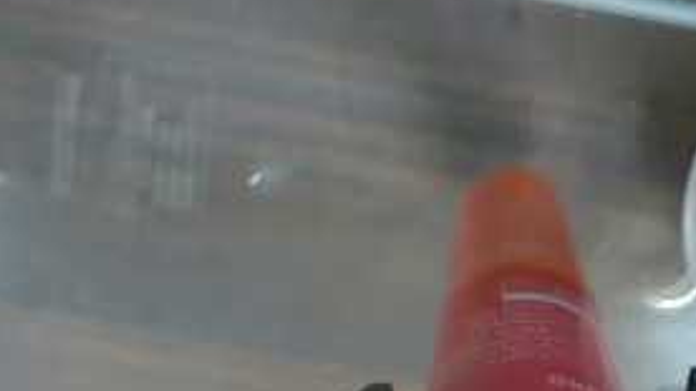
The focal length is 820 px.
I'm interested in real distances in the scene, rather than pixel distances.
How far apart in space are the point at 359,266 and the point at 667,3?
11.0cm

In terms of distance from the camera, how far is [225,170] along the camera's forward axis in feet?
0.773

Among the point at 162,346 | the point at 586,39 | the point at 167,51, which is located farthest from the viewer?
the point at 162,346

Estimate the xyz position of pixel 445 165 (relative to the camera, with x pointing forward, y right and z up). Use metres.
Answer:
(0.222, 0.027, 0.008)

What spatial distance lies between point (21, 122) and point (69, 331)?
0.203 feet

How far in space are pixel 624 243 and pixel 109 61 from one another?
14.8cm

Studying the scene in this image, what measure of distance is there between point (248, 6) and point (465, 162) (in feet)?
0.232

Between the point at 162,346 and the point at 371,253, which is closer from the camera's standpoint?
the point at 371,253

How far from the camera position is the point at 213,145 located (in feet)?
0.768

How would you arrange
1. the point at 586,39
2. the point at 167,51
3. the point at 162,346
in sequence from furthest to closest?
the point at 162,346 → the point at 167,51 → the point at 586,39

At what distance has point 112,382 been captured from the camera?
0.261 meters

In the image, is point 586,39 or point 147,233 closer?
point 586,39

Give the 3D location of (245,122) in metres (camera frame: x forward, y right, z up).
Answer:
(0.231, -0.026, 0.020)

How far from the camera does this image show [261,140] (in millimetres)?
231

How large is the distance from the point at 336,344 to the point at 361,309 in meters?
0.013

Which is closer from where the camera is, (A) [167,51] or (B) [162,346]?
(A) [167,51]

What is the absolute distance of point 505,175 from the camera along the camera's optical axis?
0.666ft

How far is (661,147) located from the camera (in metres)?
0.208

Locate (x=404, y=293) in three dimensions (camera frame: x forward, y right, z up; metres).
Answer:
(0.235, 0.017, -0.028)

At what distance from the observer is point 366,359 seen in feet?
0.798

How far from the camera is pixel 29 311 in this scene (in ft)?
0.852

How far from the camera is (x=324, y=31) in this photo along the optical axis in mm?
219

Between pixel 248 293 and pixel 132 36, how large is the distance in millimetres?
77
